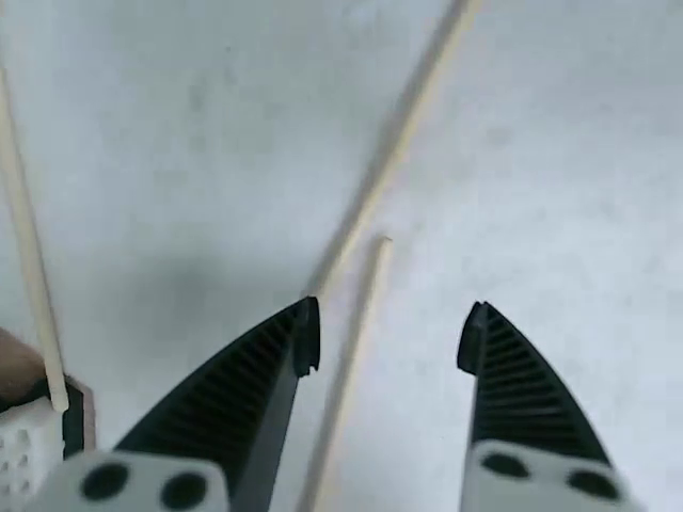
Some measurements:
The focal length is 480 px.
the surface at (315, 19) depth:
0.161 meters
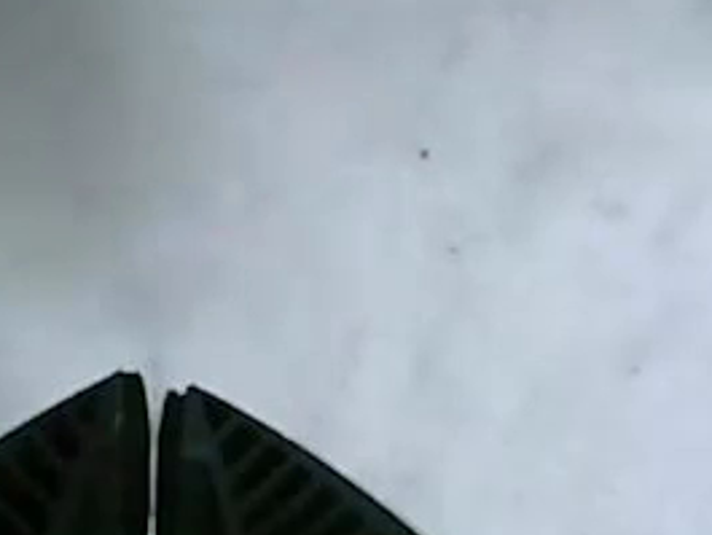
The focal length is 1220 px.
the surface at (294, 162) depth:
0.152 meters
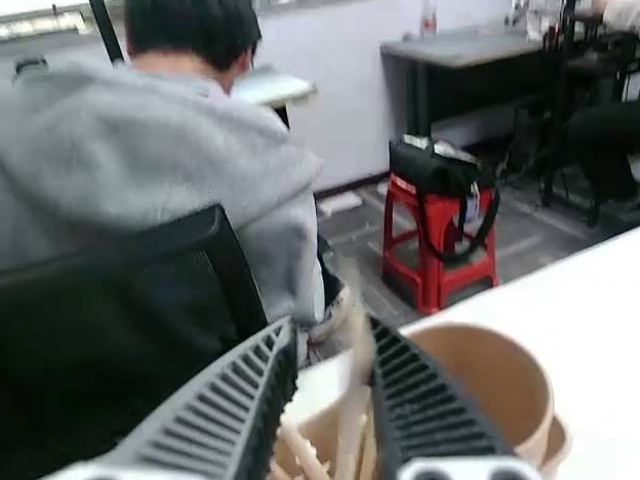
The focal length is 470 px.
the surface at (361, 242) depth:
2.024 meters
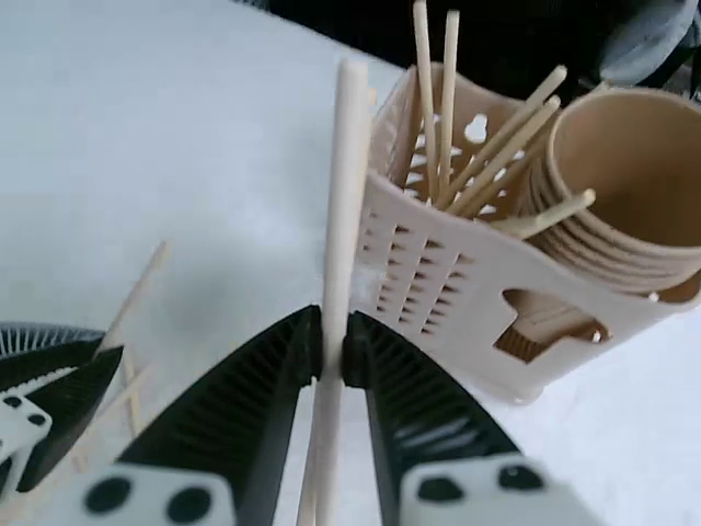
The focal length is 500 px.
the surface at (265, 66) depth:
0.492 meters
